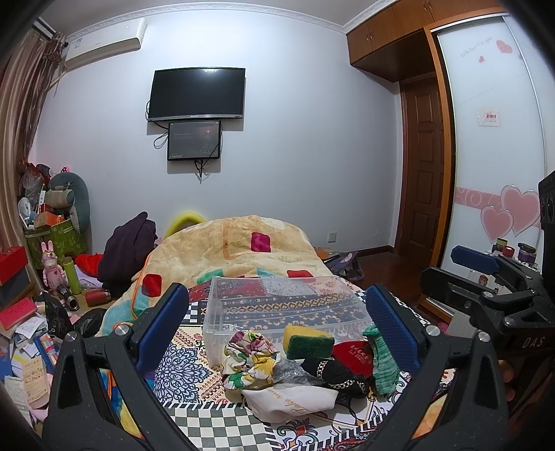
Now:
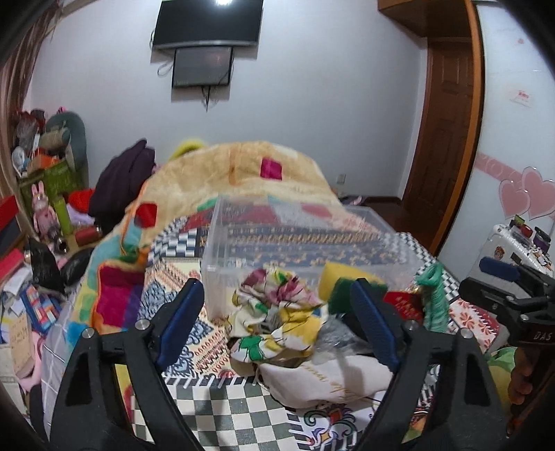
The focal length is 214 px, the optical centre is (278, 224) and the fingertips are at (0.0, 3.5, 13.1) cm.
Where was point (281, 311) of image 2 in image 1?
[252, 357]
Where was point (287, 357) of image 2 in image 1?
[259, 385]
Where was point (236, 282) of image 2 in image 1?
[227, 340]
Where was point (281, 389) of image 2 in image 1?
[256, 406]
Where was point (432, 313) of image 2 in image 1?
[378, 355]
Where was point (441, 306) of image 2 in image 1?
[386, 349]
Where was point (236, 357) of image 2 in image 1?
[227, 386]
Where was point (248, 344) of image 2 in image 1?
[234, 378]
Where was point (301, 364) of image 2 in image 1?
[266, 388]
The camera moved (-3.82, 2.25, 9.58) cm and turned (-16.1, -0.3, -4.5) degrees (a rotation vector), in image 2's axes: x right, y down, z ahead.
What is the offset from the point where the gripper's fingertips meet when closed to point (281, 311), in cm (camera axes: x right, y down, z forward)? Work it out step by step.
Match in image 1: (252, 357)
Lens distortion: too large to triangulate
Estimated depth ≈ 14.3 cm
Right of the camera ≈ 0.2 cm
Down from the camera ≈ 6.2 cm
Offset = (right, down, depth) − fingertips = (0.2, 6.2, 14.3) − (0.0, 3.5, 13.1) = (0.2, 2.7, 1.2) cm
Between the fingers? no
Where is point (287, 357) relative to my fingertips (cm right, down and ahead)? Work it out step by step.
Match in image 1: (259, 385)
Lens distortion: too large to triangulate
Estimated depth ≈ 13.1 cm
Right of the camera ≈ 0.7 cm
Down from the camera ≈ 9.5 cm
Offset = (right, down, depth) − fingertips = (0.7, 9.5, 13.1) − (0.0, 3.5, 13.1) = (0.7, 6.0, 0.0) cm
Between the fingers? no
